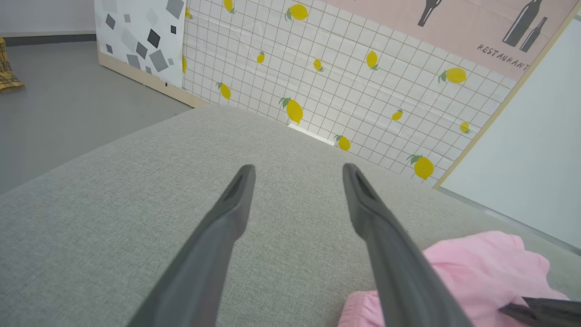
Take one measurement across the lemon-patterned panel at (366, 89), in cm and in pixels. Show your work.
Real size ≈ 123.4 cm
Endpoints: (185, 21), (477, 132)
Size in the image = sqrt((477 - 185)^2 + (132 - 21)^2) = 312 px
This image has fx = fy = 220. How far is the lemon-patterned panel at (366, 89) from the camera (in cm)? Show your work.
Depth = focal length * real size / size in the image = 220 * 123.4 / 312 = 87.0 cm
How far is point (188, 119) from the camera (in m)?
0.39
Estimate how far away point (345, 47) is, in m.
0.80
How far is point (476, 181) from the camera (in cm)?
102.8
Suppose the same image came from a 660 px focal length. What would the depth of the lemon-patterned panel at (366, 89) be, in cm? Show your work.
Depth = focal length * real size / size in the image = 660 * 123.4 / 312 = 261.0 cm
